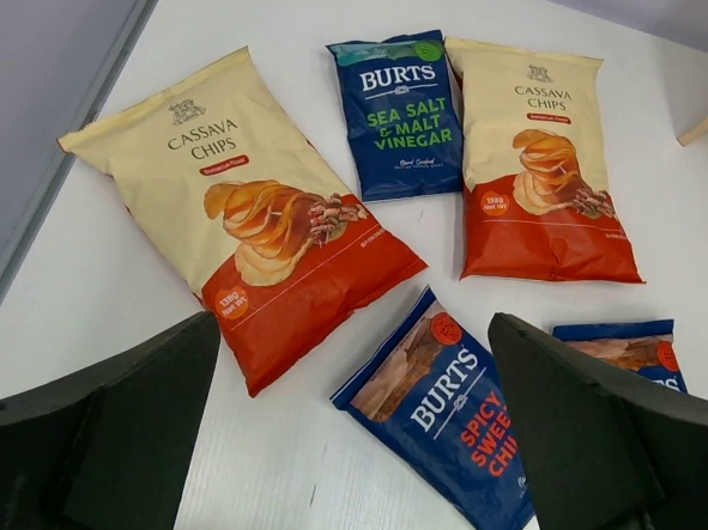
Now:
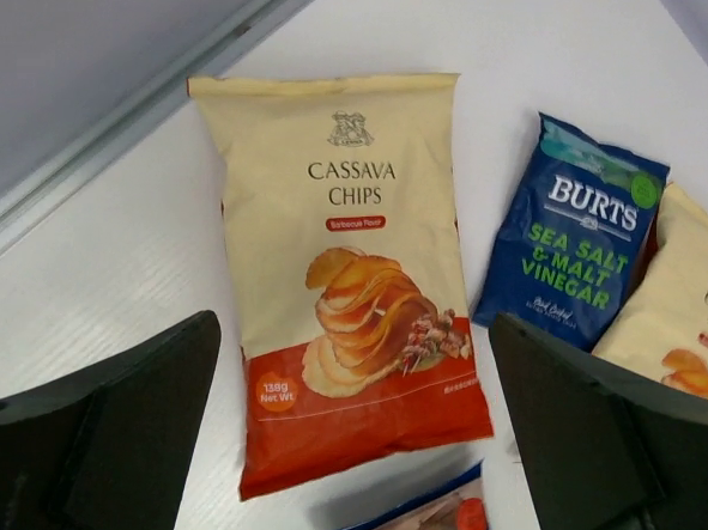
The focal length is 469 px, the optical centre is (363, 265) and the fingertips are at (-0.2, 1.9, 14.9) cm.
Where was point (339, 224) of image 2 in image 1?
[211, 170]
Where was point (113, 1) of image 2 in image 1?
out of view
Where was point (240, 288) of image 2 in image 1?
[168, 250]
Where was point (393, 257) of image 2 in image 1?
[269, 178]
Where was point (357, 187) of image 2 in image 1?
[211, 142]
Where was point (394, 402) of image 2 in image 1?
[324, 267]
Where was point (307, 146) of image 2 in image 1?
[159, 133]
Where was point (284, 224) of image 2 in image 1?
[171, 187]
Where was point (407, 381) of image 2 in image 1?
[327, 249]
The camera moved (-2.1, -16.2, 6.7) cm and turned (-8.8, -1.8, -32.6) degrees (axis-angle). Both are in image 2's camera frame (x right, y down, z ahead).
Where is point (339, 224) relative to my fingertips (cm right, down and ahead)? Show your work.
Match in image 1: (211, 170)
Lens distortion: small
Corrected for the turn = (211, 170) rotated by (8.8, 1.8, 32.6) degrees = (317, 29)
Disparity in y = 29 - 224 = -195 px
Pixels from centre = 29 - 265 = -236 px
Depth = (focal length * move down - pixels from centre * move ahead) / disparity = (469 * (-16.2) - (-236) * 6.7) / (-195) = (-7597.8 - (-1581.2)) / (-195) = -6016.6 / (-195) = 30.9 cm
Right of the camera = (x - centre x) * depth / focal length = (339 - 363) * 30.9 / 469 = -1.6 cm
Down from the camera = (y - centre y) * depth / focal length = (224 - 265) * 30.9 / 469 = -2.7 cm
From the fingertips = (right, down, depth) - fingertips = (-1.6, -2.7, 30.9) - (-0.2, 1.9, 14.9) = (-1.4, -4.6, 16.0) cm
Between the fingers? no
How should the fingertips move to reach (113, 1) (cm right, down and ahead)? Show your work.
Match in image 1: out of view, so can't triangulate
Depth ≈ 26.1 cm
Right of the camera ≈ -14.2 cm
Down from the camera ≈ -14.9 cm
From the fingertips = (right, down, depth) - fingertips = (-14.2, -14.9, 26.1) - (-0.2, 1.9, 14.9) = (-14.0, -16.8, 11.2) cm
Between the fingers? no
